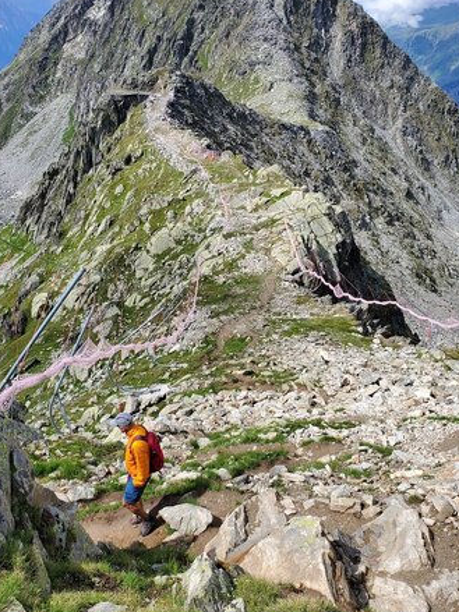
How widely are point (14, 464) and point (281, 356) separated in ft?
55.3

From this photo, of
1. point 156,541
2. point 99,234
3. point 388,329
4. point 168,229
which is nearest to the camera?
point 156,541

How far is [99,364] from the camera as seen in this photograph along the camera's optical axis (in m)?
35.7

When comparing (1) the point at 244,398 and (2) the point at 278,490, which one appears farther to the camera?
(1) the point at 244,398

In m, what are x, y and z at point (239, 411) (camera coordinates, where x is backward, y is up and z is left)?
(-22.38, -3.97, -0.37)

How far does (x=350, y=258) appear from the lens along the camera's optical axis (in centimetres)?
5101

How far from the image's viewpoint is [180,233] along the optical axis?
4883 centimetres

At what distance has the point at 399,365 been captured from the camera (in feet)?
84.2

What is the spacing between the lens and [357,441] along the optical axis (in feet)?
60.3

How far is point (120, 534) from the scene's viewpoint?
1542 cm

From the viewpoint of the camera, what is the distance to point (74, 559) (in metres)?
11.8

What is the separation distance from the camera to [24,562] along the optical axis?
385 inches

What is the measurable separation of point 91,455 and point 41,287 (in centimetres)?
4801

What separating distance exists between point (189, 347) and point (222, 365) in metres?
4.01

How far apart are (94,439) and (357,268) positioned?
1363 inches

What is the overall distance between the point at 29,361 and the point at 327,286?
22.2m

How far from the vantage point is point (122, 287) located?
46.9 metres

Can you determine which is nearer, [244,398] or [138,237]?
[244,398]

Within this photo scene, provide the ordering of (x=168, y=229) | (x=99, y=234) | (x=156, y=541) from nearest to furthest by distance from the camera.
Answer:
(x=156, y=541) < (x=168, y=229) < (x=99, y=234)

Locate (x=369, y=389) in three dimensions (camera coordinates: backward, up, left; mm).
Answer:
(-22887, -3208, -5362)

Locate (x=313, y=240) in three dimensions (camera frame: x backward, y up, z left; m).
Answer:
(-43.26, 4.80, -6.11)

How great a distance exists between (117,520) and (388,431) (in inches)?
342

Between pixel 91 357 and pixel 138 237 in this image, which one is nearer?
pixel 91 357
